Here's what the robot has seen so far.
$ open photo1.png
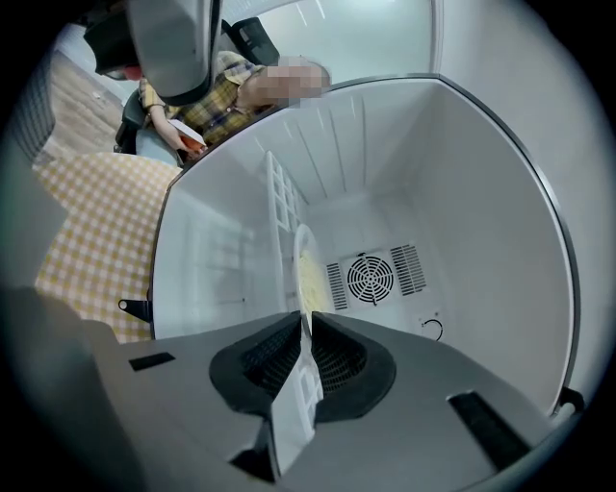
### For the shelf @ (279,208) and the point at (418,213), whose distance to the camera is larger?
The point at (418,213).

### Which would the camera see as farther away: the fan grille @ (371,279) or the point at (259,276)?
It would be the point at (259,276).

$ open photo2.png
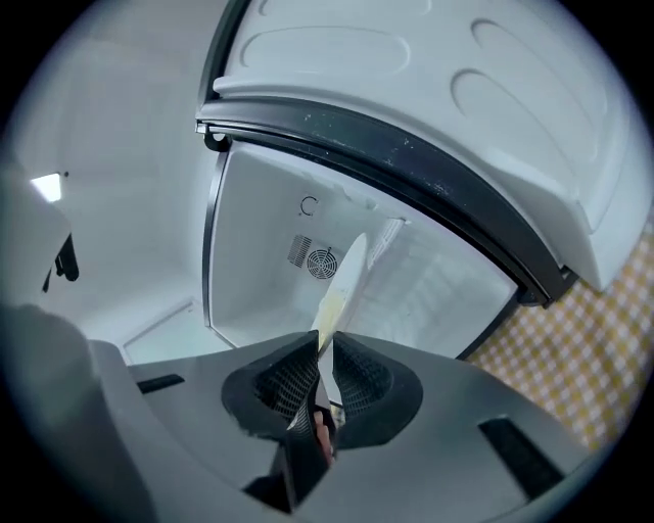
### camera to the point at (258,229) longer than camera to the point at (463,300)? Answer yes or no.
Yes.

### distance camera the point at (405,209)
About 0.139 metres from the camera.

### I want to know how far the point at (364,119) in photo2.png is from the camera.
0.077 metres or so.

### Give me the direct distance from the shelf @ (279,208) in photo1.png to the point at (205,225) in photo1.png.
Straight line: 0.175 metres.

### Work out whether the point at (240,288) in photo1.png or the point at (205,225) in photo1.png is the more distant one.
It would be the point at (240,288) in photo1.png.

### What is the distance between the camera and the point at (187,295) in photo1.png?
I'd estimate 0.173 metres.

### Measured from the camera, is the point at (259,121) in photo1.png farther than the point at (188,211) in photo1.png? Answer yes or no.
No.

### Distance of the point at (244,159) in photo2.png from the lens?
It's roughly 0.180 metres from the lens.

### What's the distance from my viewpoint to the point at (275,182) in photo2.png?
0.267 metres, roughly.

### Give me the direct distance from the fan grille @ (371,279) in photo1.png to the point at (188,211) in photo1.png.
My estimate is 0.336 metres.

